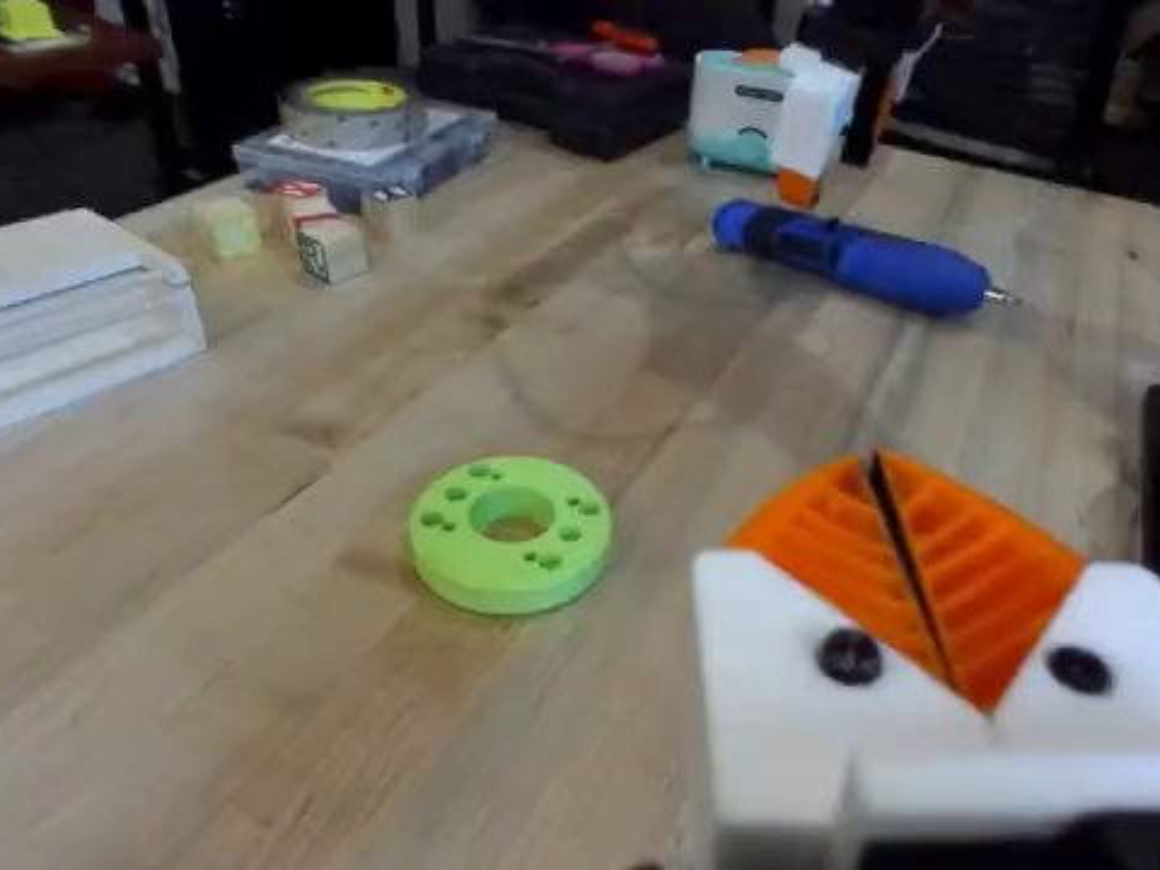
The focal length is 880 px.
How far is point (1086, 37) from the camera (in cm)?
164.4
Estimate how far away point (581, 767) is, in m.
0.316
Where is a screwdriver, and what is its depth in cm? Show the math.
Position in the image: (919, 276)
Edge pixels: (713, 220), (1021, 303)
Apparent span = √((1021 − 713)² + (303 − 220)²) = 319 px
Real span ≈ 23.7 cm
Depth = focal length × real span / apparent span = 880 × 23.7 / 319 = 65.4 cm
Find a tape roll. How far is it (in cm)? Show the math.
Position in the image: (351, 112)
Edge pixels: (281, 112), (421, 112)
Apparent span = 421 − 281 = 140 px
Real span ≈ 10.5 cm
Depth = focal length × real span / apparent span = 880 × 10.5 / 140 = 66.0 cm
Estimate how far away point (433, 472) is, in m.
0.439
